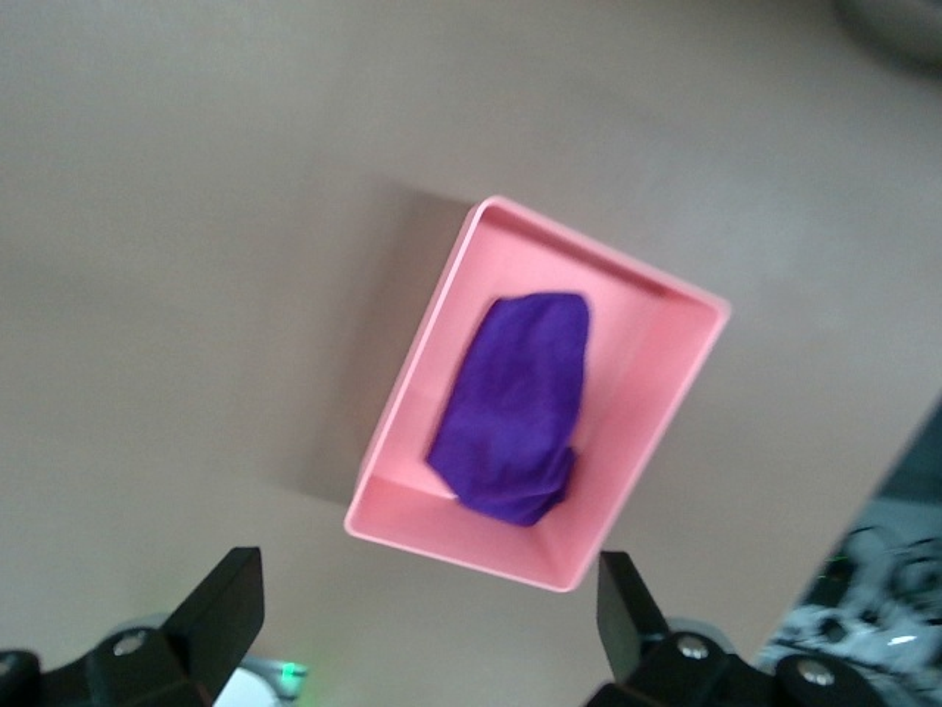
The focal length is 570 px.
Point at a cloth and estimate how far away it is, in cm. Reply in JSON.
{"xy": [502, 452], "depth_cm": 59.8}
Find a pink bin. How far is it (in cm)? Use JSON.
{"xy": [655, 327], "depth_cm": 58.4}
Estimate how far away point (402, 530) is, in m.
0.54
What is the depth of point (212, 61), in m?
0.47
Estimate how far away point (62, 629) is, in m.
0.61
